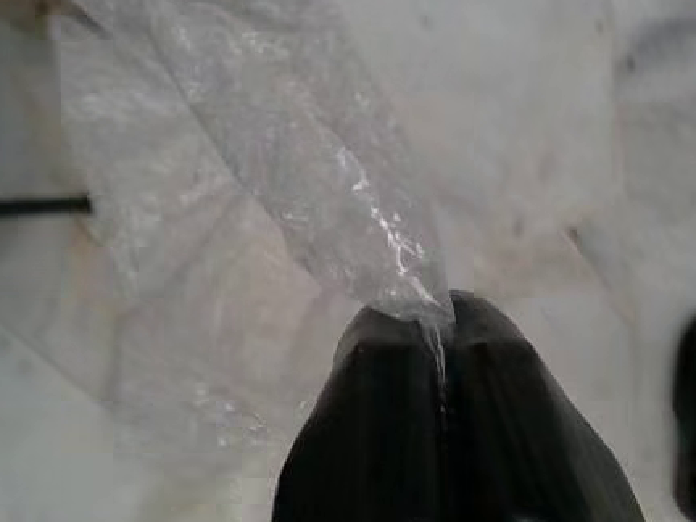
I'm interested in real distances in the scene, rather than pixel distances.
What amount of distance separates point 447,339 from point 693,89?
61.0cm

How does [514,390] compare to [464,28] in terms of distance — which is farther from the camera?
[464,28]

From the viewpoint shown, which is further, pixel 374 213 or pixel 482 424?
pixel 374 213

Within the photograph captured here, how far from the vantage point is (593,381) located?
60.4 cm

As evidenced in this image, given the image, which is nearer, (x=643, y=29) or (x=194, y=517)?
(x=643, y=29)

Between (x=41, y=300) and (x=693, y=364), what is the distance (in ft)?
2.516

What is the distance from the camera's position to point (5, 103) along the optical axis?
2.920 ft

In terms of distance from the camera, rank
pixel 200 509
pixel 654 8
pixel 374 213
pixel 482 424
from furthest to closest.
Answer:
pixel 200 509 > pixel 654 8 > pixel 374 213 > pixel 482 424

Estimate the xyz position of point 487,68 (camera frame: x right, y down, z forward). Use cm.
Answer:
(13.8, -19.1, 64.0)

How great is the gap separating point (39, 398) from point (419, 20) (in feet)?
2.179

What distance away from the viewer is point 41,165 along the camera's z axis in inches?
34.24

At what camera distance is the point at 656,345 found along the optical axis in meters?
0.586

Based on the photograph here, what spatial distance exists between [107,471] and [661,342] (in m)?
0.657

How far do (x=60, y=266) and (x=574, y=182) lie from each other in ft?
2.092

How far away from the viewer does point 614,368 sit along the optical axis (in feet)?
1.961

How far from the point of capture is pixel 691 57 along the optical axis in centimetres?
58.2

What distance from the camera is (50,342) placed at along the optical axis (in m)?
0.850

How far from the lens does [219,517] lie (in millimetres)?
742

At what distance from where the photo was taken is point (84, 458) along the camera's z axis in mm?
827

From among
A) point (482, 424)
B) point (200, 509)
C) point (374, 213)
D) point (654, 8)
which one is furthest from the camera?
point (200, 509)

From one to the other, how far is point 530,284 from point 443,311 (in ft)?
1.845

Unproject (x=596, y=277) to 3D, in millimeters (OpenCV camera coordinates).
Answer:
(235, 15, 603)

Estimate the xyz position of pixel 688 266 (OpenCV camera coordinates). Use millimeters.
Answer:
(311, 5, 579)
